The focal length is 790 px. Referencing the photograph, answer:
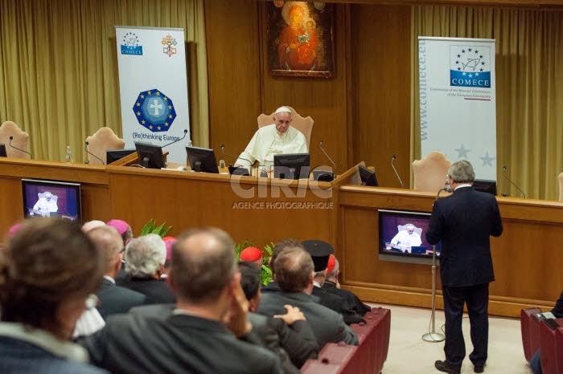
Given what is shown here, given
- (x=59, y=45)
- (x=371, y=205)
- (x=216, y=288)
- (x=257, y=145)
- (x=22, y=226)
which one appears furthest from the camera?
(x=59, y=45)

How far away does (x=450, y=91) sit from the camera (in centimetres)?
854

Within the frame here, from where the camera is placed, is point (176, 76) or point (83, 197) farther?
point (176, 76)

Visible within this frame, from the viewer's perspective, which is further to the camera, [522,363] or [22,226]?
[522,363]

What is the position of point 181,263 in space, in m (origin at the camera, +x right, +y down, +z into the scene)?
(-0.26, 0.20, 2.05)

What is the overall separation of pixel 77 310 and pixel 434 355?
160 inches

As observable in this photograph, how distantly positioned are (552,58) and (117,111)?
17.9 ft

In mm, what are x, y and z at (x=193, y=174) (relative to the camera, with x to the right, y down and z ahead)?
(-735, -104, 6613)

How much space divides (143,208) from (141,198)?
0.08 metres

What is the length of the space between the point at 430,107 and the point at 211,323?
22.9 ft

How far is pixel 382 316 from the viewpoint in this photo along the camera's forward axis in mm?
4590

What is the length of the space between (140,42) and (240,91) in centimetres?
137

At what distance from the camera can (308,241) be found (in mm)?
4574

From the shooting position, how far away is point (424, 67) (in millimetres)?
8562

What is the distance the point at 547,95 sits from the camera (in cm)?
866

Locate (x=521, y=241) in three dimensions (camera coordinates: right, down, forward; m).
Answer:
(1.79, 0.40, 5.91)

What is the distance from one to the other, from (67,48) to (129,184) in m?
4.32

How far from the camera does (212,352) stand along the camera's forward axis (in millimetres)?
2043

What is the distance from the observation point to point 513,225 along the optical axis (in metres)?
5.93

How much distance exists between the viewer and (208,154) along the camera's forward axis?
6.84m

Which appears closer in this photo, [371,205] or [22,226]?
[22,226]

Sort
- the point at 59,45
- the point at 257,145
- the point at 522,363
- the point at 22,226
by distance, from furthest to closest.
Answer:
the point at 59,45 → the point at 257,145 → the point at 522,363 → the point at 22,226

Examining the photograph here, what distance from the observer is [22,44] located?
414 inches
